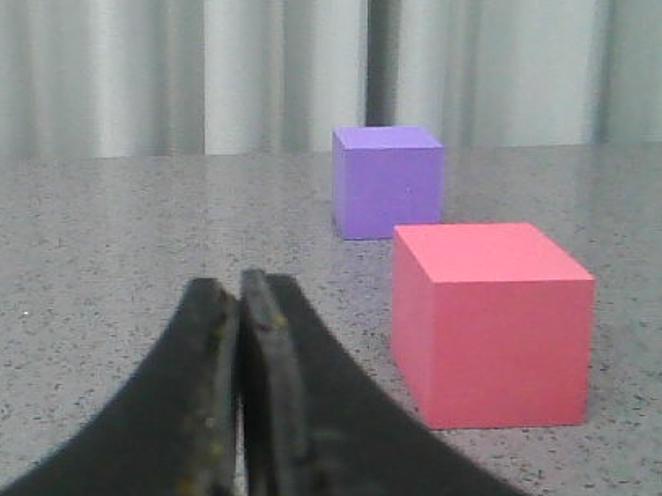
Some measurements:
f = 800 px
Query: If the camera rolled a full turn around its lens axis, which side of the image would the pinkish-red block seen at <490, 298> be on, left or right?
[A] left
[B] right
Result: B
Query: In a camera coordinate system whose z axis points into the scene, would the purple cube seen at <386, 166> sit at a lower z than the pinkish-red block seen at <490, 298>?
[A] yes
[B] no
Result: B
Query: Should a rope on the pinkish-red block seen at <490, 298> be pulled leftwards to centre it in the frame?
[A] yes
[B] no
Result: A
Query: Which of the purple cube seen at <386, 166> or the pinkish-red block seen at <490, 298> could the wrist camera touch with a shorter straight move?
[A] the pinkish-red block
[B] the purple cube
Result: A
